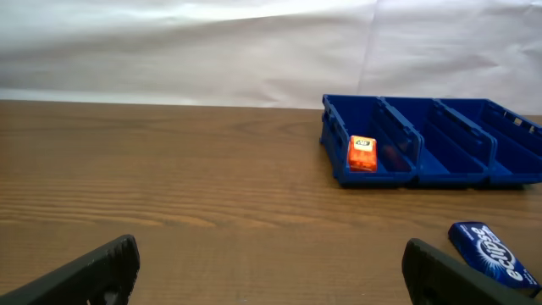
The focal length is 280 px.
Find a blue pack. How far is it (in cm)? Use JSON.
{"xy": [488, 257], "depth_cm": 26.7}
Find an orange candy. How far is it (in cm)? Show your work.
Location: (362, 146)
Edges: (348, 152), (376, 154)
Size in the image = √((376 − 348)² + (154 − 152)²) = 28 px
True size ≈ 3.9 cm
Depth = focal length × true size / size in the image = 280 × 3.9 / 28 = 39.0 cm
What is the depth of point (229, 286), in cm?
26.1
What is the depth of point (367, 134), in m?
0.492
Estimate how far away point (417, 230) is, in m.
0.328
